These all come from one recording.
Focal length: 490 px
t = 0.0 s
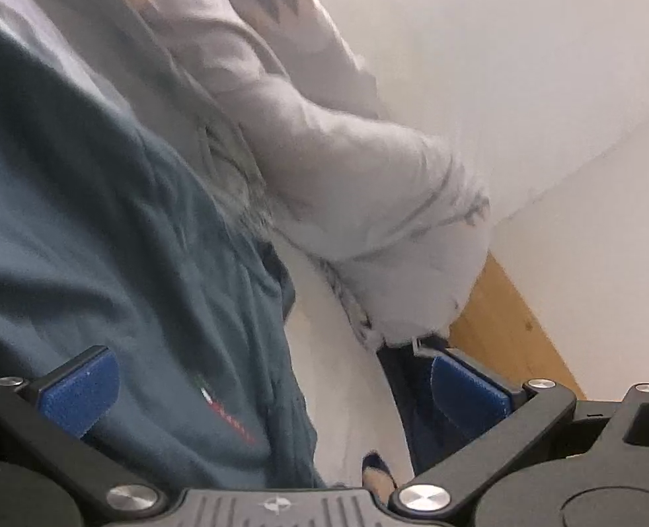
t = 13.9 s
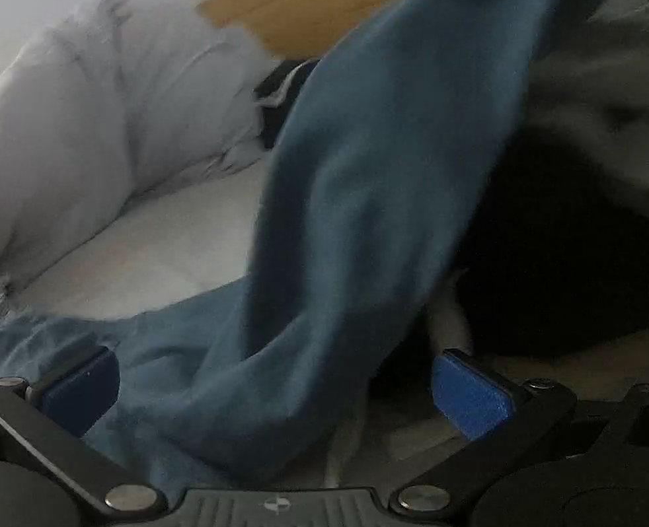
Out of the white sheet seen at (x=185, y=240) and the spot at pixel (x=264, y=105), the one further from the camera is the spot at pixel (x=264, y=105).
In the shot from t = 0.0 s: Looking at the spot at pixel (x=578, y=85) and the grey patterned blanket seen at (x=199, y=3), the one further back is the spot at pixel (x=578, y=85).
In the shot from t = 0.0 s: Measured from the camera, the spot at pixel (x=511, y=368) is 50.8 in away.
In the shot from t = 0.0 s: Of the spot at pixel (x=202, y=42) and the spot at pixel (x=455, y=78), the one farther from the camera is the spot at pixel (x=455, y=78).
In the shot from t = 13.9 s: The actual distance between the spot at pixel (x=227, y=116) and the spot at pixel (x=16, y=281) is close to 18.4 in.
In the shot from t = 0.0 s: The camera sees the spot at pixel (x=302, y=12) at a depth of 31.0 in.
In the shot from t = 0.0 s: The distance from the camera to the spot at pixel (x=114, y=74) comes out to 19.3 in.
